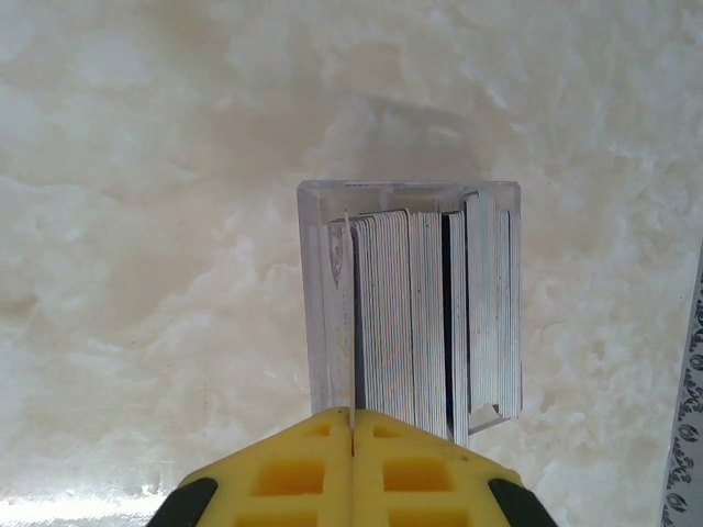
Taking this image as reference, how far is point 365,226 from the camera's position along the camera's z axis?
123 millimetres

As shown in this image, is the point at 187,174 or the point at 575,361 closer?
the point at 187,174

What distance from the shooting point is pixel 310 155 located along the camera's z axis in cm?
19.7

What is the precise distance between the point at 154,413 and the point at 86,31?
0.15 metres

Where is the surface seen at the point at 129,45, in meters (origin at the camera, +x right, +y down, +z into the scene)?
(-0.088, -0.088, 0.169)

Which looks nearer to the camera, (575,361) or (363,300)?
(363,300)

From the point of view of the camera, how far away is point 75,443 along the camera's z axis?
0.17 metres

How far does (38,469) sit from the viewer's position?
170 millimetres

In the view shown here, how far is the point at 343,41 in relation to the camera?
19.8cm

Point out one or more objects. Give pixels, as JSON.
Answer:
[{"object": "clear plastic rack", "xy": [315, 284]}]

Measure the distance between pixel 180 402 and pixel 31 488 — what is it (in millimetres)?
63

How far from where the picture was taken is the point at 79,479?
0.18 meters

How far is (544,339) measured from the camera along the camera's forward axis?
0.831 ft

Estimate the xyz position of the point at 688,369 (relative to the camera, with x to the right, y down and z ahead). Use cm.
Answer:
(23.7, 7.1, 30.1)

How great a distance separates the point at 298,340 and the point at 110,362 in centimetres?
7.9

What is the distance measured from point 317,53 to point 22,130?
0.401 feet

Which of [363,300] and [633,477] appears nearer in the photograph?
[363,300]

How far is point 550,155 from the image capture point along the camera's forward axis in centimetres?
24.4
